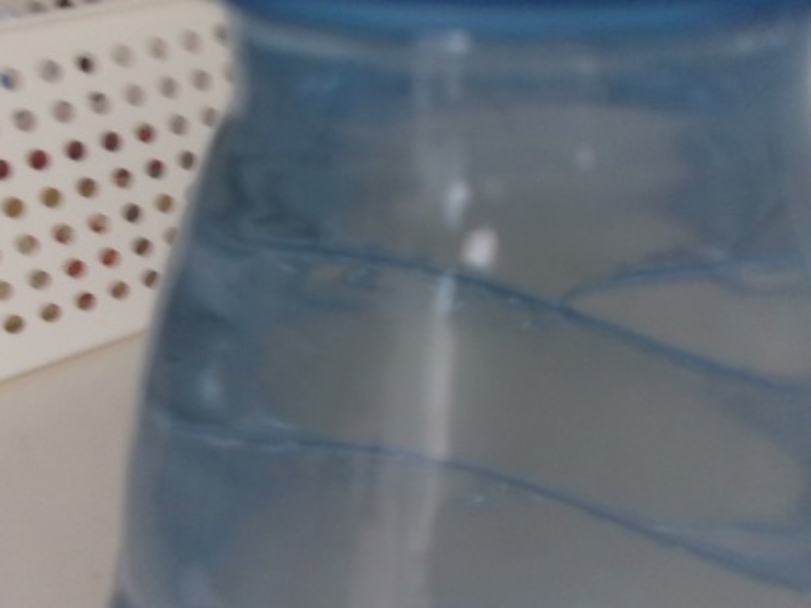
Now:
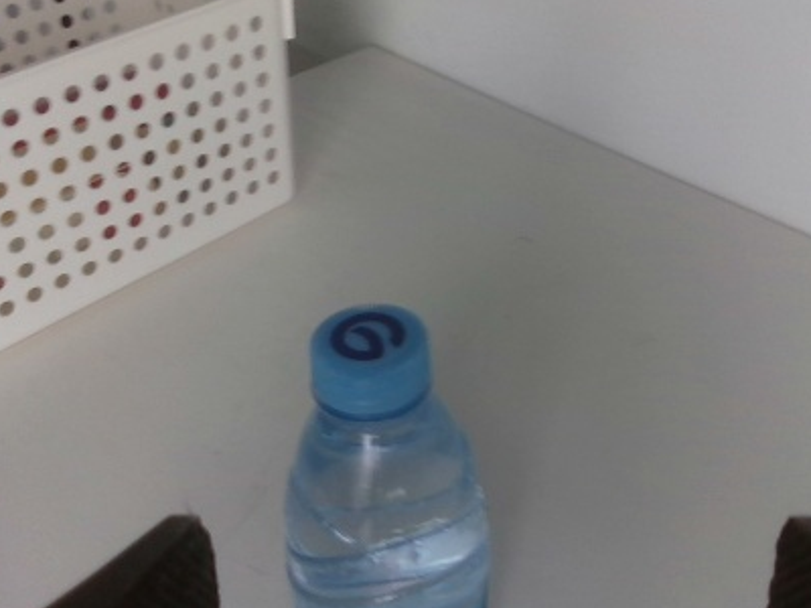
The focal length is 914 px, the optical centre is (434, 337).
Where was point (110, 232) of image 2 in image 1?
[46, 280]
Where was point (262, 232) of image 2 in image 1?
hidden
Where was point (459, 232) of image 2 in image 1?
hidden
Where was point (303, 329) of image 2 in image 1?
hidden
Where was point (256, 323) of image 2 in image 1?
hidden
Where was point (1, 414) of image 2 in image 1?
out of view
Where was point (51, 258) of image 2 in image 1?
out of view
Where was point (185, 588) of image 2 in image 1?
on the gripper
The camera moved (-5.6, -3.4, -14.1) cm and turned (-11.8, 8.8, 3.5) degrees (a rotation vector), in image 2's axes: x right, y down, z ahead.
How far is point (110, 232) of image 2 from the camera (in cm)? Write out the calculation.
In image 1: (46, 280)
Lens distortion: small
Without the rotation = (46, 280) rotated by (11.8, -8.8, -3.5) degrees = (-160, 104)
Disparity in x = -160 − 110 = -270 px
Pixels from centre = -160 − 434 = -594 px
Depth = (focal length × move right − pixels from centre × move ahead) / disparity = (914 × (-5.6) − (-594) × (-14.1)) / (-270) = (-5118.4 − 8375.4) / (-270) = -13493.8 / (-270) = 50.0 cm
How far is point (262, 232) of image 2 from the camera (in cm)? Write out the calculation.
In image 1: hidden, so can't triangulate
Depth ≈ 58.3 cm
